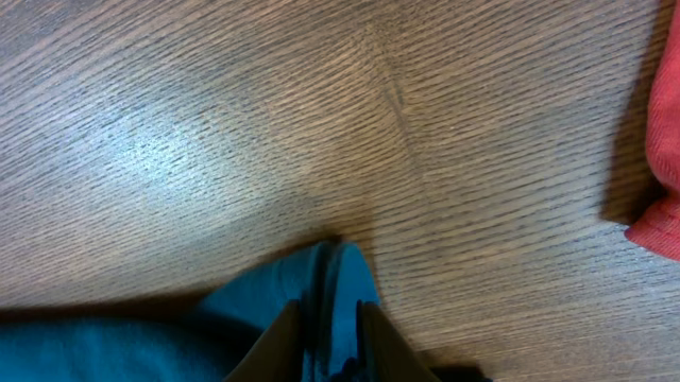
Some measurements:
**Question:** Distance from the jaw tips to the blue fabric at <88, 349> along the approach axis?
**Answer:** Around 5 cm forward.

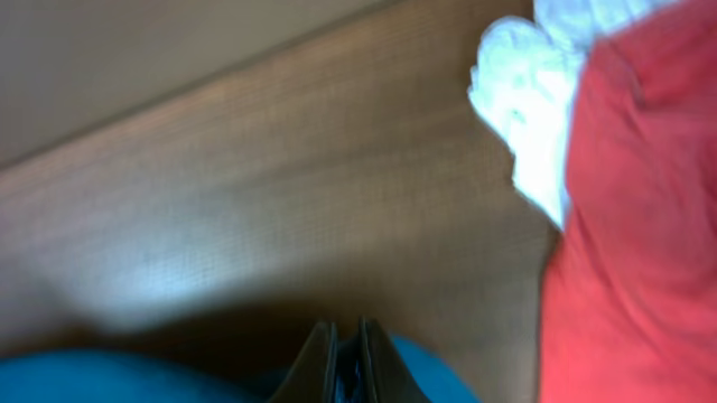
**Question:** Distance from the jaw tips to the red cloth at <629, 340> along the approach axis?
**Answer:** Around 12 cm forward.

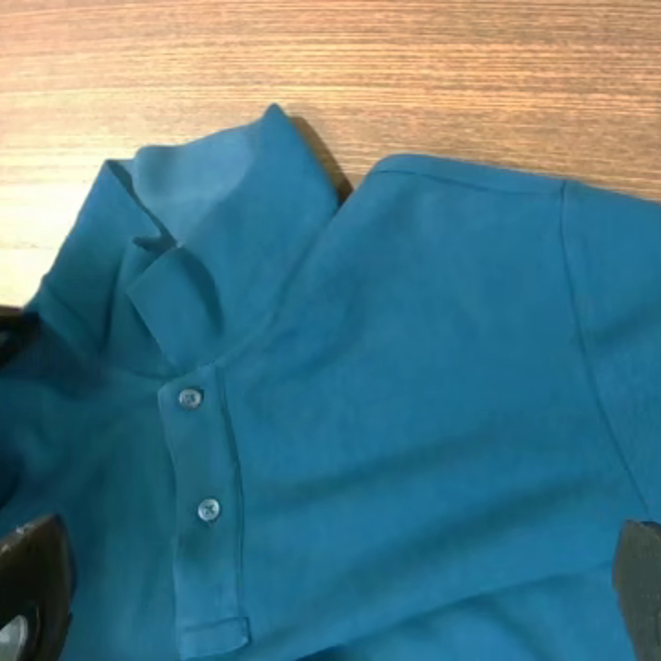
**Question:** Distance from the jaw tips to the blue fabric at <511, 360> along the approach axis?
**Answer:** Around 18 cm forward.

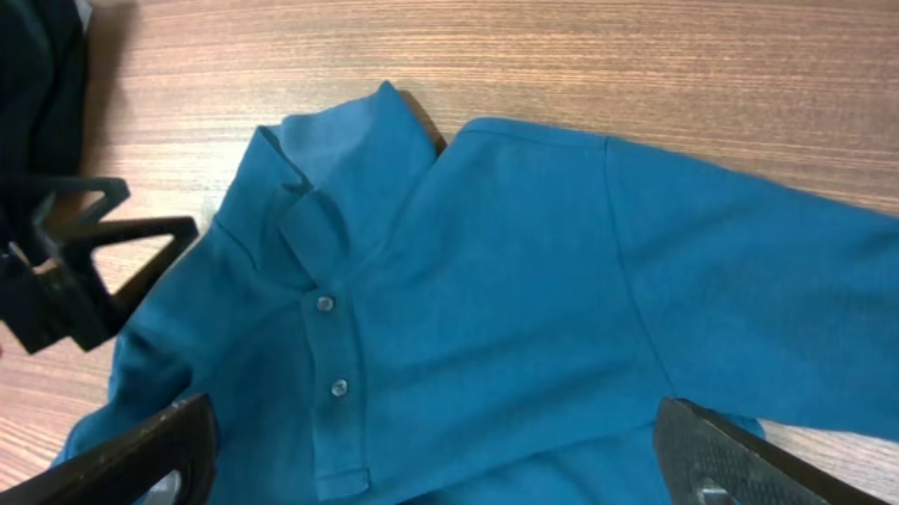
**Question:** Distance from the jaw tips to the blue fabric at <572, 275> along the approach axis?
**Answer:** Around 18 cm forward.

